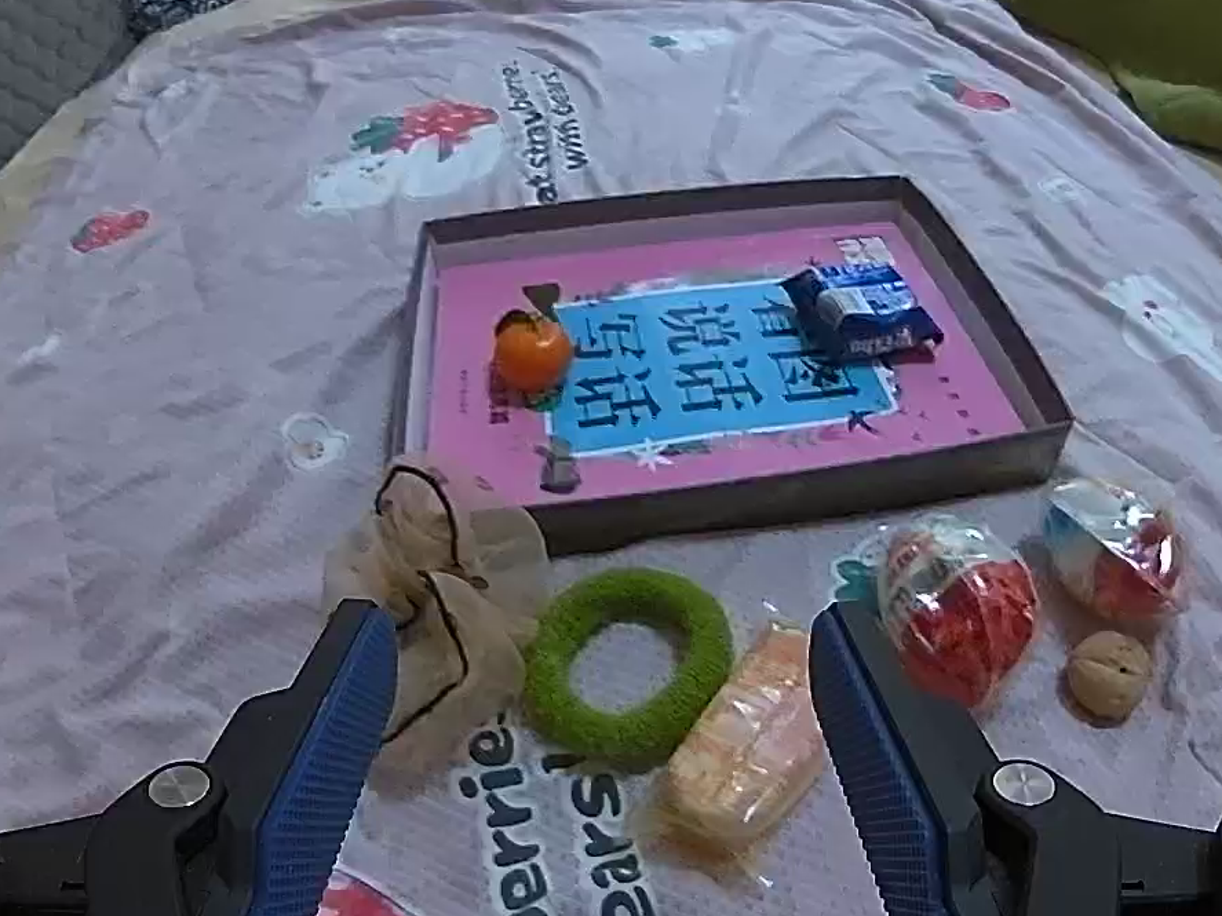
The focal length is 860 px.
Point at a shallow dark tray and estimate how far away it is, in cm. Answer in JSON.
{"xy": [989, 334], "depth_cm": 41.3}
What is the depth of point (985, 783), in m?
0.07
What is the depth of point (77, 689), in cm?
29.1
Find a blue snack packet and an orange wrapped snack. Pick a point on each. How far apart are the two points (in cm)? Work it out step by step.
Blue snack packet: at (863, 314), depth ≈ 40.7 cm
Orange wrapped snack: at (747, 748), depth ≈ 24.6 cm
Offset in the image plane ≈ 17.0 cm
Depth offset = 40.7 − 24.6 = 16.1 cm
Total distance = √(offset in the image plane² + depth offset²) = √(17.0² + 16.1²) = 23.4 cm
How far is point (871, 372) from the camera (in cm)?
41.4
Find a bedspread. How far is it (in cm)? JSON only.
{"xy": [210, 554], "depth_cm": 34.4}
